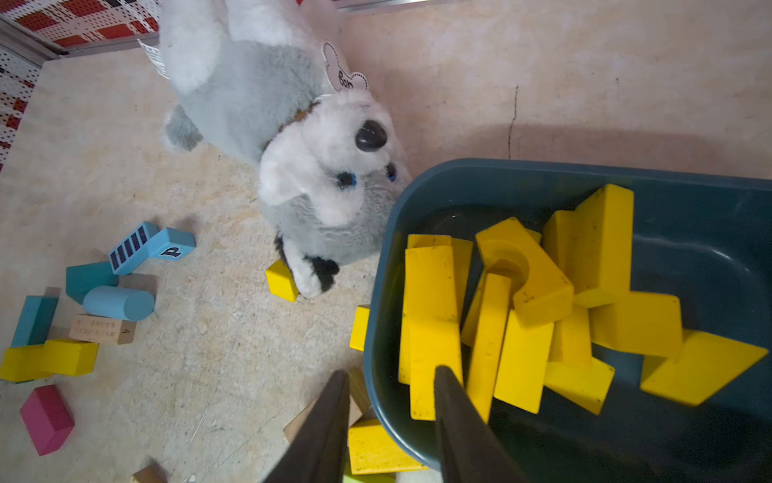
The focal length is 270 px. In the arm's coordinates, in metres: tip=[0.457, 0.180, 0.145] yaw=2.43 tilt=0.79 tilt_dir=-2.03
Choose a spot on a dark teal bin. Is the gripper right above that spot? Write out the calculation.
Dark teal bin: at (703, 218)
Where the gripper would land: (418, 366)
Gap right in the picture ≈ 0.171 m
Gap up in the picture ≈ 0.079 m
Picture right, in the arm's axes = (cos(yaw), sin(yaw)) = (cos(2.43), sin(2.43)) = (-0.757, 0.653)
Picture up, in the arm's axes = (-sin(yaw), cos(yaw)) = (-0.653, -0.757)
Move = gap right × picture right + gap up × picture up = 0.171 × (-0.757, 0.653) + 0.079 × (-0.653, -0.757) = (-0.181, 0.052) m
New position = tip + move = (0.457, 0.180) + (-0.181, 0.052) = (0.276, 0.232) m
Length of the move = √((-0.181)² + 0.052²) = 0.188 m
Lined up (within 0.02 m)? 0.188 ≥ 0.02, so no
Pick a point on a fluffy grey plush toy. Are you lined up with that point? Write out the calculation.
Fluffy grey plush toy: at (274, 101)
Where the gripper would land: (418, 366)
Gap right in the picture ≈ -0.087 m
Gap up in the picture ≈ 0.156 m
Picture right, in the arm's axes = (cos(yaw), sin(yaw)) = (cos(2.43), sin(2.43)) = (-0.757, 0.653)
Picture up, in the arm's axes = (-sin(yaw), cos(yaw)) = (-0.653, -0.757)
Move = gap right × picture right + gap up × picture up = -0.087 × (-0.757, 0.653) + 0.156 × (-0.653, -0.757) = (-0.036, -0.175) m
New position = tip + move = (0.457, 0.180) + (-0.036, -0.175) = (0.421, 0.005) m
Length of the move = √((-0.036)² + (-0.175)²) = 0.179 m
Lined up (within 0.02 m)? 0.179 ≥ 0.02, so no
